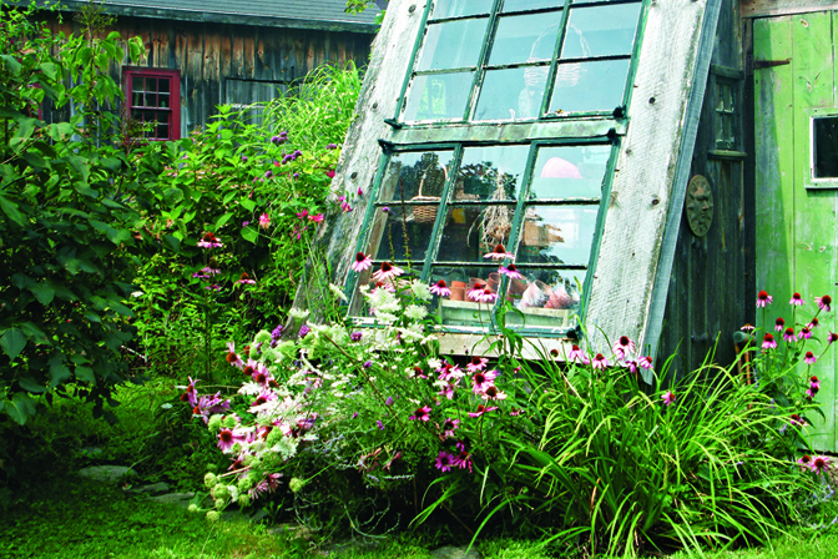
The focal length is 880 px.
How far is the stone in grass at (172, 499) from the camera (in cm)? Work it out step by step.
Edges: (149, 498), (193, 497)
Actual size ≈ 19.6 cm
Size in pixels = √((193 − 149)² + (498 − 497)²) = 44 px
Distance = focal length × actual size / size in pixels = 880 × 19.6 / 44 = 392.0 cm
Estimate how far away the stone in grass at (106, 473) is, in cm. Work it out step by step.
Edges: (77, 473), (135, 473)
Actual size ≈ 27.5 cm
Size in pixels = 135 − 77 = 58 px
Distance = focal length × actual size / size in pixels = 880 × 27.5 / 58 = 417.2 cm
